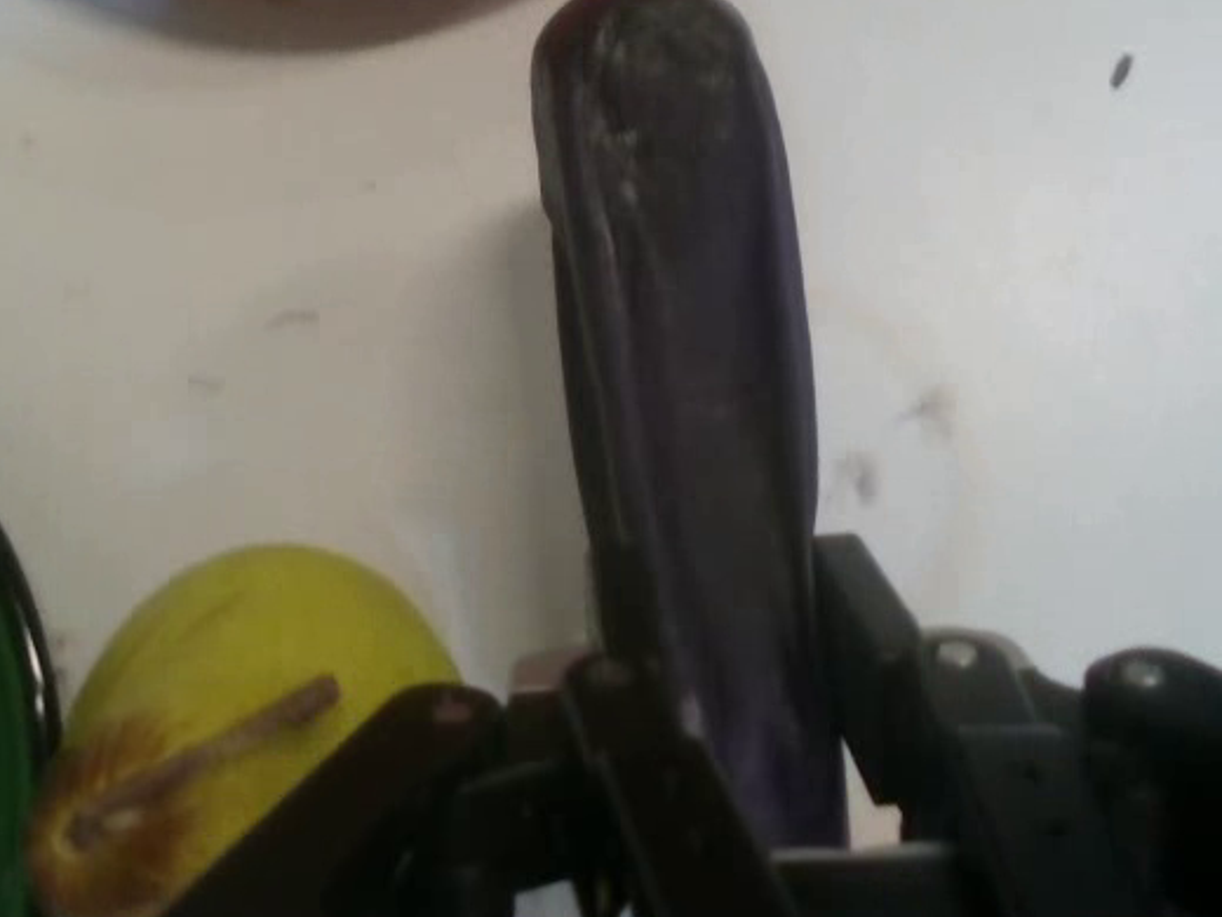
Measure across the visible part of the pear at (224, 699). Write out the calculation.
Physical size ≈ 8.0 cm
Edge pixels: (29, 854), (381, 576)
Size in pixels = √((381 - 29)² + (854 - 576)²) = 449 px
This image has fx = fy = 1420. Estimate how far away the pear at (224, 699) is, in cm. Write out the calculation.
Depth = focal length · physical size / size in pixels = 1420 · 8.0 / 449 = 25.3 cm
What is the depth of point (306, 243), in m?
0.327
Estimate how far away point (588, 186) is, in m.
0.195
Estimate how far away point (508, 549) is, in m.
0.305
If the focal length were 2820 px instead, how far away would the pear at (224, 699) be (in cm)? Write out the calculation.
Depth = focal length · physical size / size in pixels = 2820 · 8.0 / 449 = 50.2 cm
